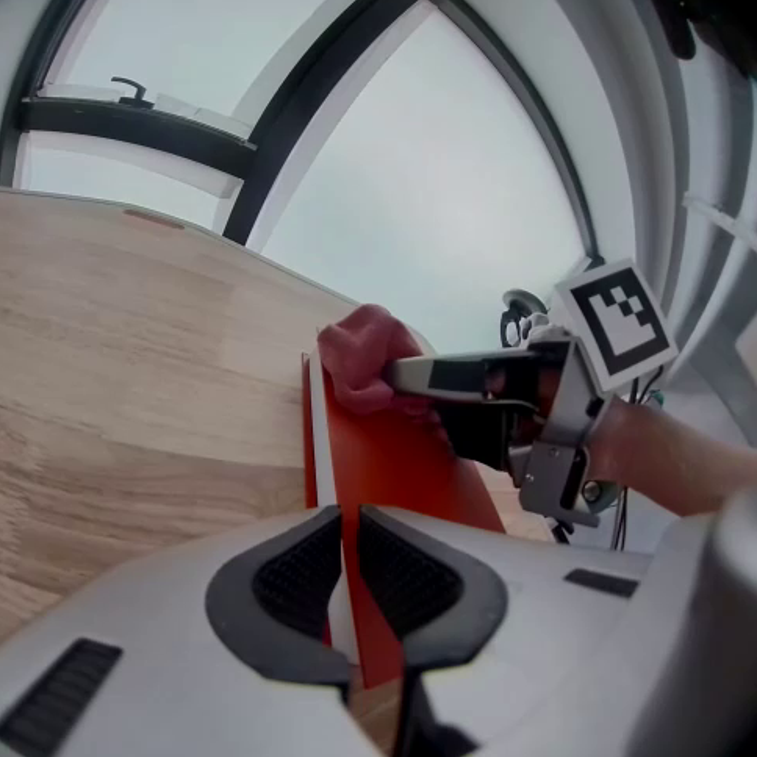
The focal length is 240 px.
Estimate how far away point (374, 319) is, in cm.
17.5
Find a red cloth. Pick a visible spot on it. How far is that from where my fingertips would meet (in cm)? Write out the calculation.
Where the fingertips would meet: pixel (362, 498), depth ≈ 11.0 cm
Red cloth: pixel (358, 344), depth ≈ 16.9 cm
Ahead = object depth - fingertip depth = 16.9 - 11.0 = 5.9 cm
Right of the fingertips ≈ 0.1 cm
Down from the fingertips ≈ -8.6 cm
Straight-line distance = √(ahead² + right² + down²) = √(5.9² + 0.1² + (-8.6)²) = 10.4 cm
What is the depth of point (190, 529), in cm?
9.2
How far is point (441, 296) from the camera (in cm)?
104.1
